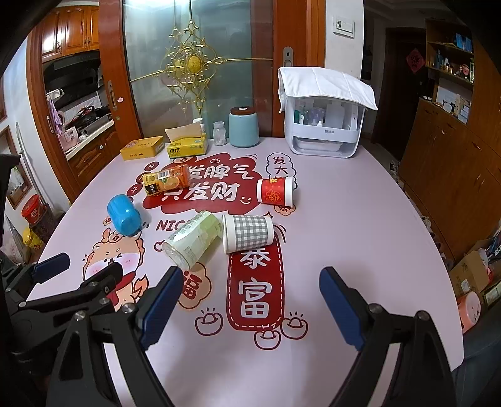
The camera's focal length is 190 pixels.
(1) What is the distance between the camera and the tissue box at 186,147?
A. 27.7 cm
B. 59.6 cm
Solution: B.
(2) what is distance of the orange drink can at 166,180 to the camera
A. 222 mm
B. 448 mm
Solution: B.
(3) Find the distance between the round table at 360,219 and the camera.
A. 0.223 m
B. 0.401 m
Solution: B.
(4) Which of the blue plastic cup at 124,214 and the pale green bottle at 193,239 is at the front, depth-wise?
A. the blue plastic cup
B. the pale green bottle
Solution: B.
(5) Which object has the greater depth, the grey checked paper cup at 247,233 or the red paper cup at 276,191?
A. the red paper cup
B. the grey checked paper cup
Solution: A.
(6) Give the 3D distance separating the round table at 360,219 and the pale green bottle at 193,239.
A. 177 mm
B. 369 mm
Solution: B.
